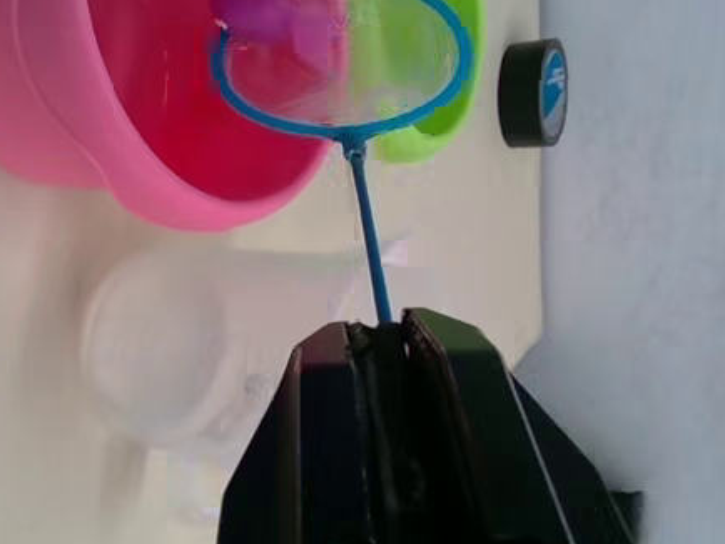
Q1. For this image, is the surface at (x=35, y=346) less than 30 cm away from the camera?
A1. yes

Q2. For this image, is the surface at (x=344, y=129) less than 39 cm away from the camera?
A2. yes

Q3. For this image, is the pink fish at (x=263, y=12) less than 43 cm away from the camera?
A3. yes

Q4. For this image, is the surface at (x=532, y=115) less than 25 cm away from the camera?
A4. no

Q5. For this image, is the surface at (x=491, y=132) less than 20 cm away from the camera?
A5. no

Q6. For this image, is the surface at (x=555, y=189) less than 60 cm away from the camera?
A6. no

